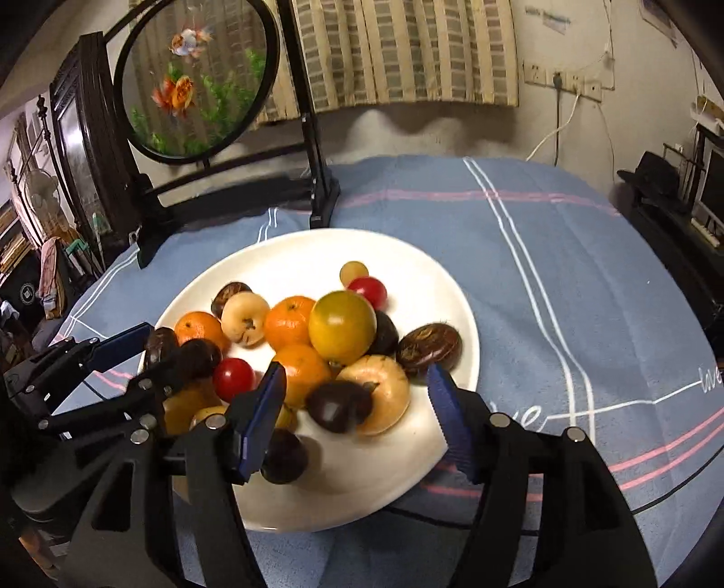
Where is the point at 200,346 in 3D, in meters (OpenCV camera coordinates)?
(-0.100, 0.032, 0.154)

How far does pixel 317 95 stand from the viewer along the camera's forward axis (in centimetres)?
67.3

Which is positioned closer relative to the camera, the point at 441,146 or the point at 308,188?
the point at 308,188

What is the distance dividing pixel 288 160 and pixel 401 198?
30.93 inches

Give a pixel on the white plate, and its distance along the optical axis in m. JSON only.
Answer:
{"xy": [316, 246], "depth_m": 0.265}

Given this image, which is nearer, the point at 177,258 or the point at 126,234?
the point at 177,258

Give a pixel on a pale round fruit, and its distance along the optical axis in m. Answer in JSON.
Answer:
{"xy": [379, 392], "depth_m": 0.139}

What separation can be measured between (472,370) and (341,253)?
16.2 cm

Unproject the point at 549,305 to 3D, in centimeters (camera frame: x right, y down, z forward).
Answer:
(14.7, 0.8, 17.8)

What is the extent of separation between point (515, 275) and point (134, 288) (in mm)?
489

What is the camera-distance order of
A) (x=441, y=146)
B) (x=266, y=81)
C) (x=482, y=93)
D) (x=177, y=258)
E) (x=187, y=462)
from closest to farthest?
1. (x=187, y=462)
2. (x=266, y=81)
3. (x=177, y=258)
4. (x=482, y=93)
5. (x=441, y=146)

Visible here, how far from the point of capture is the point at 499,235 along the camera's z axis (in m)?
0.250

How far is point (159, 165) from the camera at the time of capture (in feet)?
3.327

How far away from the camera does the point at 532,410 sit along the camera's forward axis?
5.06 inches

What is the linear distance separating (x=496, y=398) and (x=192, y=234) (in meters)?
0.484

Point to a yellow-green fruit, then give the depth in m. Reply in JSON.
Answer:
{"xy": [342, 327], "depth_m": 0.144}

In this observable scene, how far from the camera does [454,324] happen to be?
0.172m

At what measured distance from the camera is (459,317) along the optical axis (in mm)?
172

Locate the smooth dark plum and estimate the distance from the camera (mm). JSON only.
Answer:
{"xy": [340, 404], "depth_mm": 121}

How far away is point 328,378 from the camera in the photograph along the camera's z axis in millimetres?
150

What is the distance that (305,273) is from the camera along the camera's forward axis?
25.7cm
